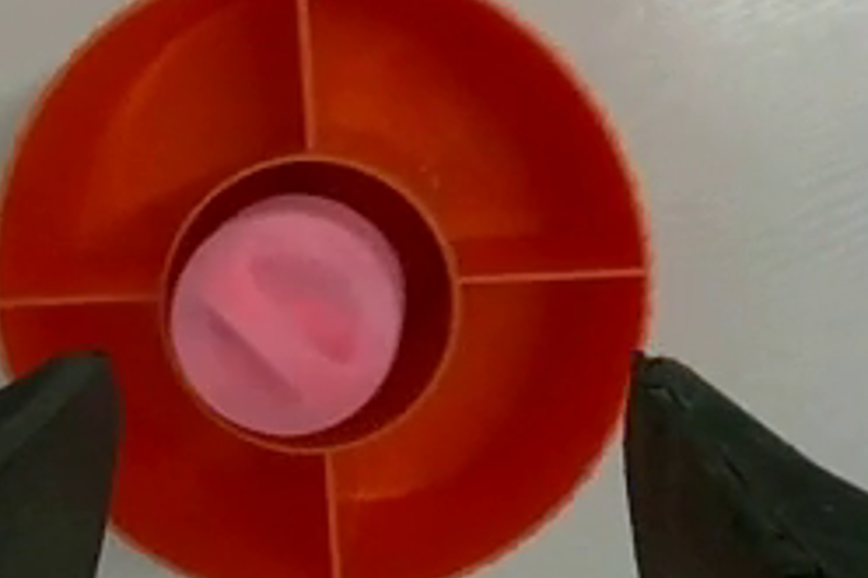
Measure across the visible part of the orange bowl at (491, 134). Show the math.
Real size ≈ 15.0 cm
Edges: (139, 0), (512, 547)
Size in pixels = √((512 - 139)² + (547 - 0)²) = 662 px
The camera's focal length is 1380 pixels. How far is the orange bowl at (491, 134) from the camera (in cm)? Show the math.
Depth = focal length · real size / size in pixels = 1380 · 15.0 / 662 = 31.3 cm
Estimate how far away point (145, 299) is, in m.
0.31
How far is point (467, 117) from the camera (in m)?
0.34
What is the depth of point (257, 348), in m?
0.24
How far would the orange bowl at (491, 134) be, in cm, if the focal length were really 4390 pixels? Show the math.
Depth = focal length · real size / size in pixels = 4390 · 15.0 / 662 = 99.5 cm
